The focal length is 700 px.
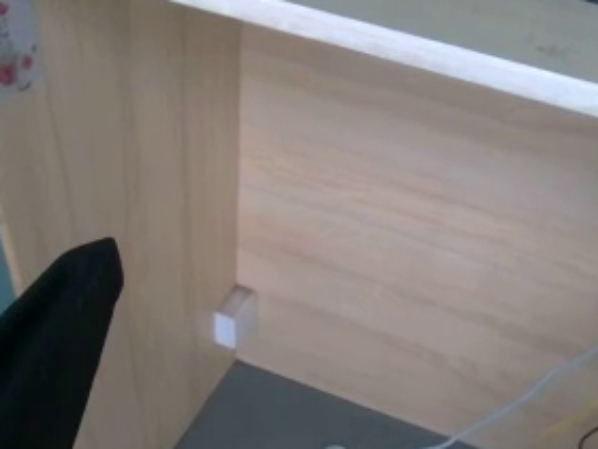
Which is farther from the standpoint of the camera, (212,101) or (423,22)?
(212,101)

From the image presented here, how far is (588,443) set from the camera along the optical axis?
3.773ft

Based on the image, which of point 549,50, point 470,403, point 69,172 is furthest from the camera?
point 470,403

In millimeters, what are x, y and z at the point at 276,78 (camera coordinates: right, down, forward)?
(-26, -201, 1012)

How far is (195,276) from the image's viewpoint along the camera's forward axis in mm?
1108

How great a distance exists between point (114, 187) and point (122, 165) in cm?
2.6

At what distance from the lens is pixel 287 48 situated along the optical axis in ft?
3.22

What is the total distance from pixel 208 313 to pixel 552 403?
598mm

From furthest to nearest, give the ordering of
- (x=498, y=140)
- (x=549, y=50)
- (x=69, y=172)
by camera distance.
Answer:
(x=498, y=140), (x=69, y=172), (x=549, y=50)

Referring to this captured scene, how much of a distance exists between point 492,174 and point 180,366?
586mm

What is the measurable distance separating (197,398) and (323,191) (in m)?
0.47

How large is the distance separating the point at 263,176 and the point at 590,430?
0.69 m

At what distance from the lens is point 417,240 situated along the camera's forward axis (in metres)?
1.08

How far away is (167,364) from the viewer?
1125mm

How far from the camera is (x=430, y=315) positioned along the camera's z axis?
45.25 inches

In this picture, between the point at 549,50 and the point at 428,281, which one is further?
the point at 428,281

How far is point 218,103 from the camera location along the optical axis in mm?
987

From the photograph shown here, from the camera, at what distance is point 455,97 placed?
3.050ft

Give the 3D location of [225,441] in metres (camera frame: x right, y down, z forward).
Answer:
(-0.130, 0.397, 1.281)

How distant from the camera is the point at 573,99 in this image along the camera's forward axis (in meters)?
0.36

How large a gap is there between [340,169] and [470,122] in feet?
0.69

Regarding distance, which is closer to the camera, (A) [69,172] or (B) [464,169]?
(A) [69,172]

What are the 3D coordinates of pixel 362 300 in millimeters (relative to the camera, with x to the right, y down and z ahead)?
(112, 130, 1191)
